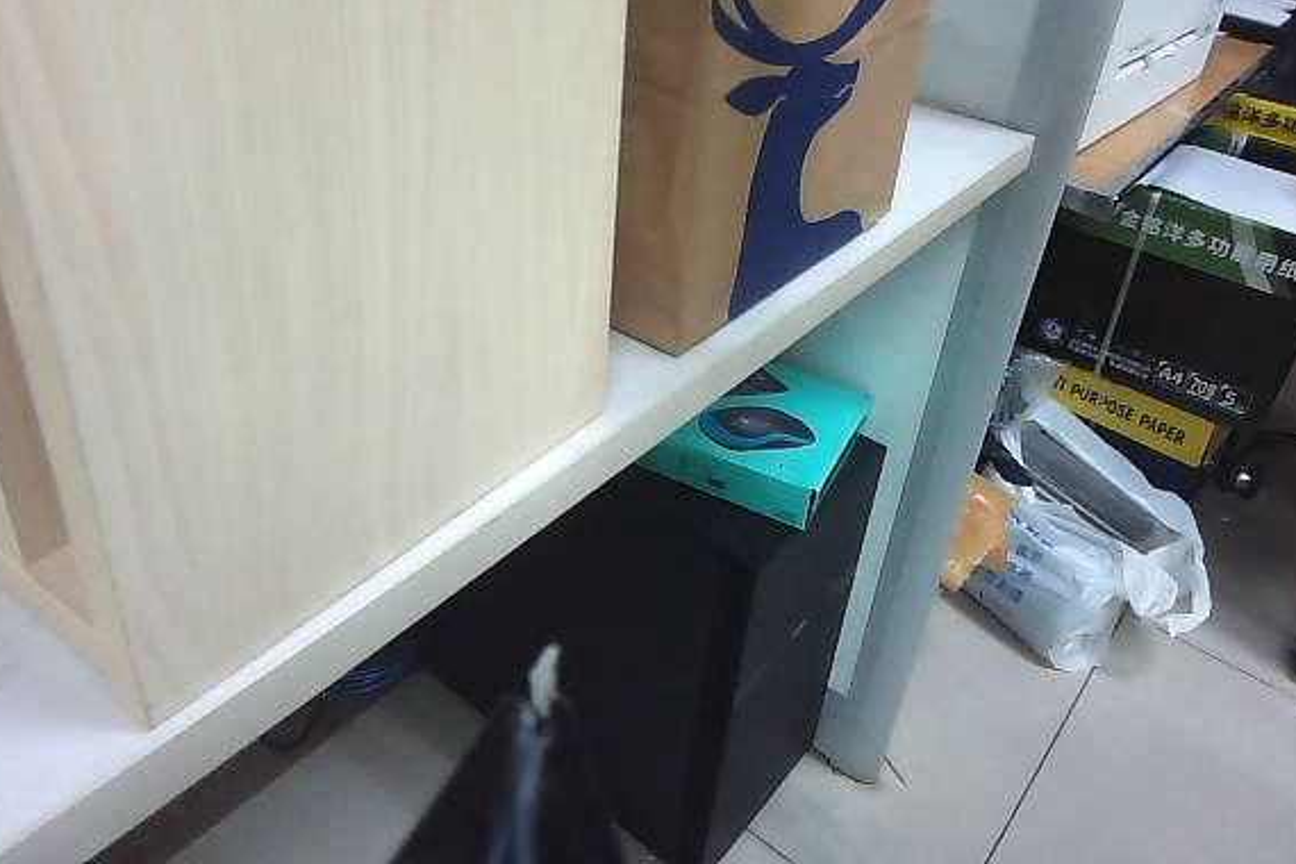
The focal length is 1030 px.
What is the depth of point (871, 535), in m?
0.99
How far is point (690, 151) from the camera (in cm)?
41.2
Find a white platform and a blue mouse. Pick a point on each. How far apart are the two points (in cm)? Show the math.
White platform: pixel (21, 762), depth ≈ 26.4 cm
Blue mouse: pixel (735, 426), depth ≈ 86.4 cm
Difference in the image plane ≈ 23.9 cm
Depth difference = 86.4 - 26.4 = 60.0 cm
Distance = sqrt(difference in the image plane^2 + depth difference^2) = sqrt(23.9^2 + 60.0^2) = 64.6 cm
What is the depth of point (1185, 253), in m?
1.40
